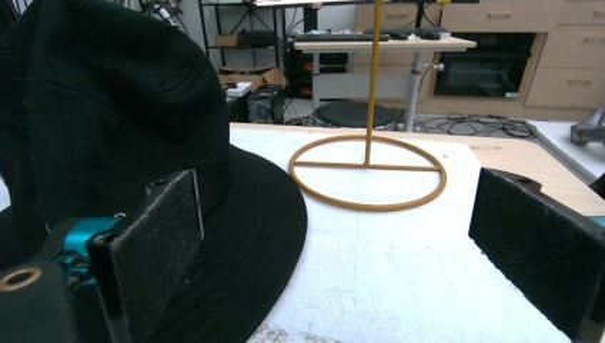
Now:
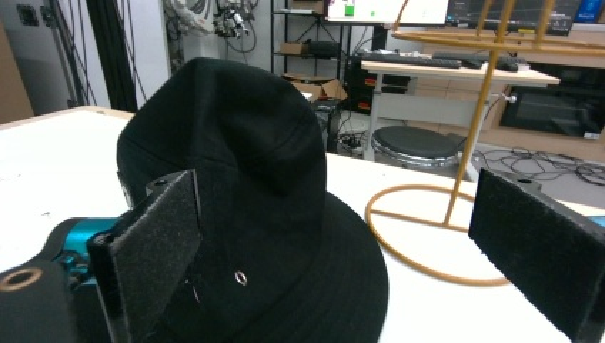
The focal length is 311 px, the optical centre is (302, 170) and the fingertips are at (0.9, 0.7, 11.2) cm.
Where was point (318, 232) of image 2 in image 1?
[225, 177]
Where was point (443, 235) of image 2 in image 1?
[366, 175]
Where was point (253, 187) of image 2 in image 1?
[141, 134]
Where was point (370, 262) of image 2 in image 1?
[289, 204]
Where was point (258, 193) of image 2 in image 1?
[149, 140]
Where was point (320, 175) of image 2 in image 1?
[220, 118]
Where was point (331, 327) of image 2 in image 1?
[241, 263]
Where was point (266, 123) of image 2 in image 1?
[148, 67]
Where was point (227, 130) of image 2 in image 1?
[96, 71]
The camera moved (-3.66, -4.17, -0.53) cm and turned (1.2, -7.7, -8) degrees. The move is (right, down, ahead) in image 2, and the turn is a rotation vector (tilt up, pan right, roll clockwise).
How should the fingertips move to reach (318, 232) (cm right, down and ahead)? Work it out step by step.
Same point in image 1: (225, 177)
Lens distortion: small
With the camera's turn undone = (225, 177) rotated by (-1.2, 7.7, 8) degrees = (267, 176)
Parallax in y = 176 - 232 = -56 px
Pixels from centre = 176 - 170 = 6 px
Depth = (focal length * move down - pixels from centre * move ahead) / parallax = (311 * (-4.17) - 6 * (-0.53)) / (-56) = (-1296.87 - (-3.18)) / (-56) = -1293.69 / (-56) = 23.1 cm
Right of the camera = (x - centre x) * depth / focal length = (318 - 302) * 23.1 / 311 = 1.2 cm
Down from the camera = (y - centre y) * depth / focal length = (232 - 170) * 23.1 / 311 = 4.6 cm
Offset = (right, down, depth) - fingertips = (1.2, 4.6, 23.1) - (0.9, 0.7, 11.2) = (0.3, 3.9, 11.9) cm
Between the fingers? no
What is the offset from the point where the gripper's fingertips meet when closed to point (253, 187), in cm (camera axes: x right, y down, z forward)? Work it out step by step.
Same point in image 1: (141, 134)
Lens distortion: small
With the camera's turn undone = (141, 134) rotated by (-1.2, 7.7, 8) degrees = (197, 124)
Parallax in y = 124 - 187 = -63 px
Pixels from centre = 124 - 170 = -46 px
Depth = (focal length * move down - pixels from centre * move ahead) / parallax = (311 * (-4.17) - (-46) * (-0.53)) / (-63) = (-1296.87 - 24.38) / (-63) = -1321.25 / (-63) = 21.0 cm
Right of the camera = (x - centre x) * depth / focal length = (253 - 302) * 21.0 / 311 = -3.3 cm
Down from the camera = (y - centre y) * depth / focal length = (187 - 170) * 21.0 / 311 = 1.1 cm
Offset = (right, down, depth) - fingertips = (-3.3, 1.1, 21.0) - (0.9, 0.7, 11.2) = (-4.2, 0.4, 9.8) cm
Between the fingers? no
